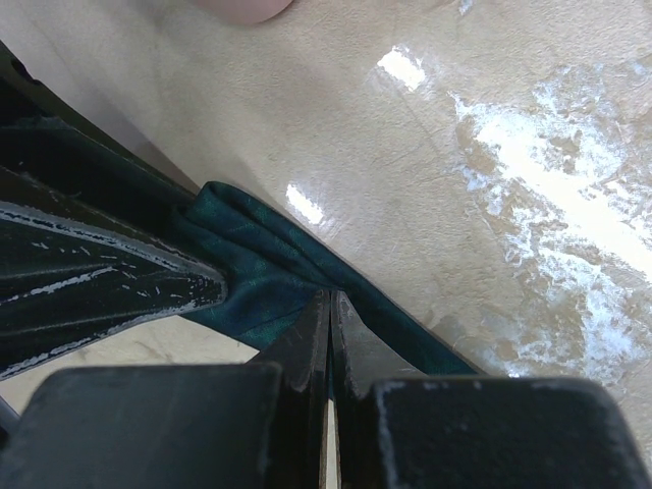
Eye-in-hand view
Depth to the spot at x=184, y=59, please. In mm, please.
I'd estimate 160 mm.

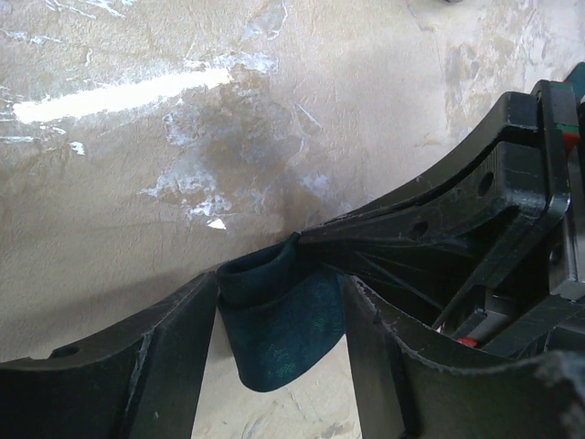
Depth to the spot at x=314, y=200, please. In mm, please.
I'd estimate 209 mm.

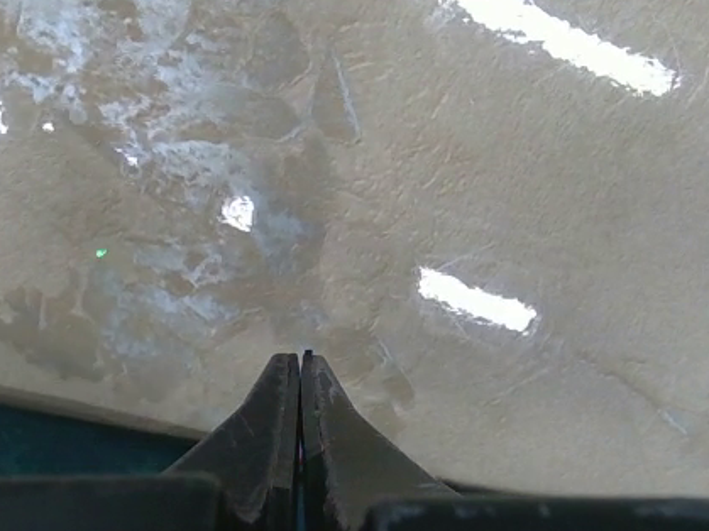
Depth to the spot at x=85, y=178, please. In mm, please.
I'd estimate 173 mm.

